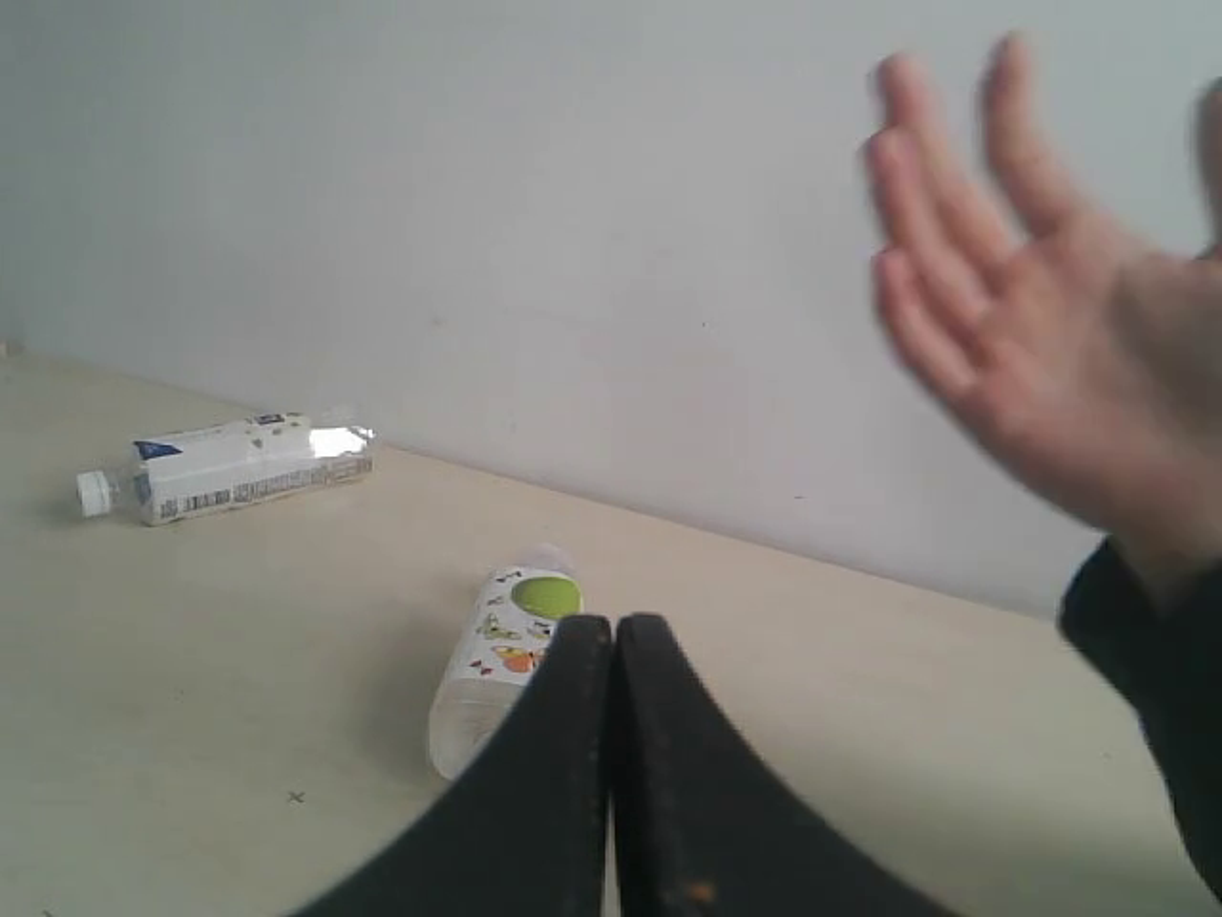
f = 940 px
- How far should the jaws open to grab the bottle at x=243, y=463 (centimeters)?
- About 6.1 centimeters, judging by the image.
